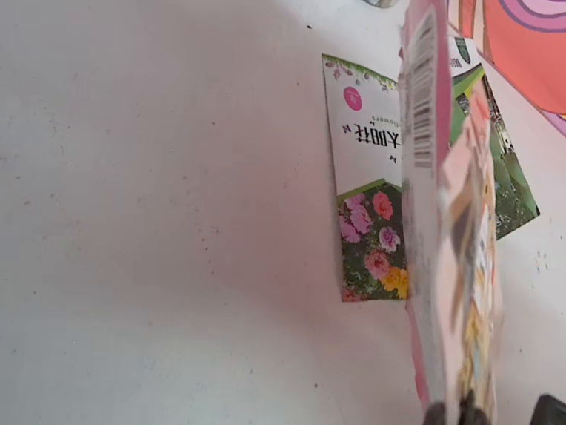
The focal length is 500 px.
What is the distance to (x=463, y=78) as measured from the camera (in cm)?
41.2

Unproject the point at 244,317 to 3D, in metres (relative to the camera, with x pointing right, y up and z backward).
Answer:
(-0.013, -0.043, -0.244)

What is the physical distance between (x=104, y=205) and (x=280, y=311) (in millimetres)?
86

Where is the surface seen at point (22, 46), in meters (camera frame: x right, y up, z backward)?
(-0.094, 0.061, -0.228)

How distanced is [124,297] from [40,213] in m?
0.04

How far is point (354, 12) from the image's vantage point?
35.6cm

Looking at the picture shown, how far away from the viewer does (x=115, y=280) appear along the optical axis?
221 millimetres

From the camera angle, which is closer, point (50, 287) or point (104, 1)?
point (50, 287)

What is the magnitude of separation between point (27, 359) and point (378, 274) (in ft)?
0.53

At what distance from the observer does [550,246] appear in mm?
424

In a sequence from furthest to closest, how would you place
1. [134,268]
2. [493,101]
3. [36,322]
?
[493,101], [134,268], [36,322]

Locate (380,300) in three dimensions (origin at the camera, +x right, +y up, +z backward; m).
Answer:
(0.057, -0.047, -0.289)

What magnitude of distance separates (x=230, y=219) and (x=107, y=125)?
62mm

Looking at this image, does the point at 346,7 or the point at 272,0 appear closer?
the point at 272,0

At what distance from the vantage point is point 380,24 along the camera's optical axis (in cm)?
37.0

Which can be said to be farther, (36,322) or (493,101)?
(493,101)

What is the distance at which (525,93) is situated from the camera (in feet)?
1.76

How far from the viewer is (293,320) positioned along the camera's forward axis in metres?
0.26

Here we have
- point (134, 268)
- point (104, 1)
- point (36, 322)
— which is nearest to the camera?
point (36, 322)

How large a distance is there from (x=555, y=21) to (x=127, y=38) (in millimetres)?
408

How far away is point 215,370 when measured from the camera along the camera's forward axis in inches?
9.06

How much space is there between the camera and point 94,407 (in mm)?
206

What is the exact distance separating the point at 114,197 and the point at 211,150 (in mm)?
48
